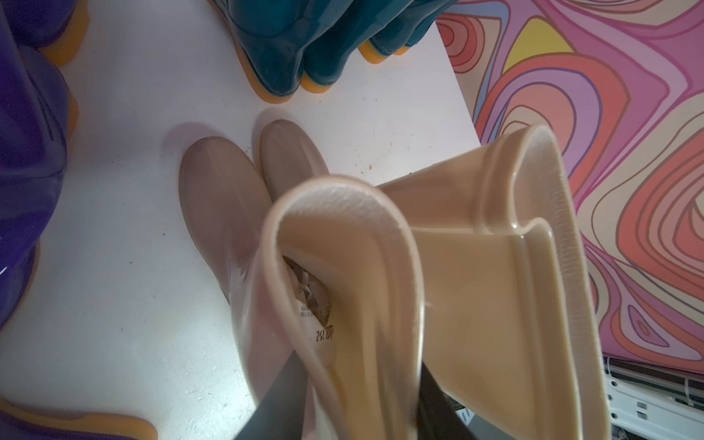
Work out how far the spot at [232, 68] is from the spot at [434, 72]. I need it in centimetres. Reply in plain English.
It's about 39.6 cm.
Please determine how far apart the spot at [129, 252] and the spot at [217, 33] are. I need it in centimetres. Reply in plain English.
I get 26.2 cm.
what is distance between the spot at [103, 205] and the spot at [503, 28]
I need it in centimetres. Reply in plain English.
It comes to 69.9 cm.
